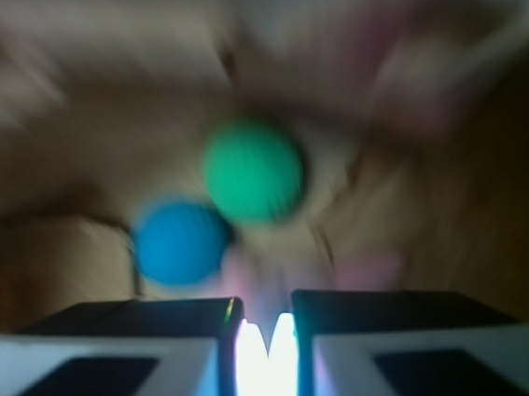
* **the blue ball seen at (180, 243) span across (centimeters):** 4
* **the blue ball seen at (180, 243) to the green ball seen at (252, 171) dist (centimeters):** 4
